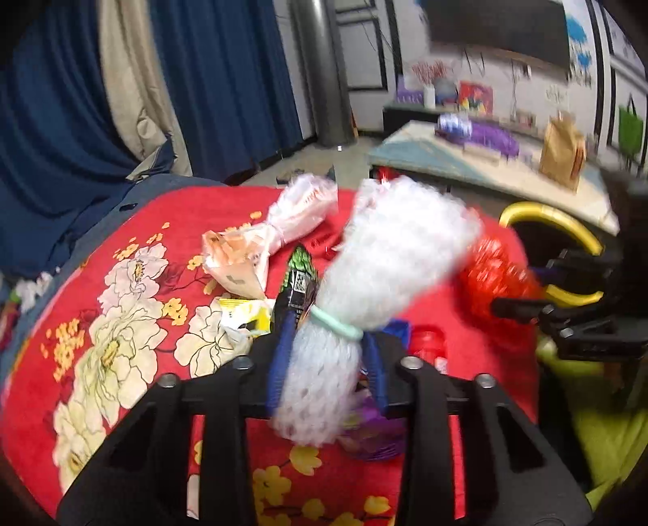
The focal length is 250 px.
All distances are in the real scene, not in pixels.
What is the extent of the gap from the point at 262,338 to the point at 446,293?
0.557 feet

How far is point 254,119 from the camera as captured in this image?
1.764 meters

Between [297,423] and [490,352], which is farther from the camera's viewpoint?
[490,352]

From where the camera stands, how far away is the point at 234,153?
5.776 feet

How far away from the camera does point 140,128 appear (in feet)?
3.305

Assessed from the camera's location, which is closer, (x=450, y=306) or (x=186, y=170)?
(x=450, y=306)

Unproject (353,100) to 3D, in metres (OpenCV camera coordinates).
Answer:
(0.307, -1.618, 2.191)

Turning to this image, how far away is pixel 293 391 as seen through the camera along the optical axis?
91 mm

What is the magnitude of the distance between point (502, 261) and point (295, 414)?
17.3 centimetres

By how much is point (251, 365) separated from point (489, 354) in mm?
175

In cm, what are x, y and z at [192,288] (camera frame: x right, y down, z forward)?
(-14.8, 3.5, 25.3)

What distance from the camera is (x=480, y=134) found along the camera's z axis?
34.12 inches

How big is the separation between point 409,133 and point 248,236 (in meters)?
1.129

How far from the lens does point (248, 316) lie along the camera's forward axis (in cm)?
19.6

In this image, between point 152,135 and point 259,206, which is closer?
point 259,206

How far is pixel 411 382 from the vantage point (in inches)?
2.69

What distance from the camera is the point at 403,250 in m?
0.095

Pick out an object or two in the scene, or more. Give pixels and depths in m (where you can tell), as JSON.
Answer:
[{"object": "white knotted bag", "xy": [284, 227], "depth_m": 0.269}, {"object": "purple wrapper", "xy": [373, 437]}, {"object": "red flowered cloth", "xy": [122, 324], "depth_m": 0.207}]
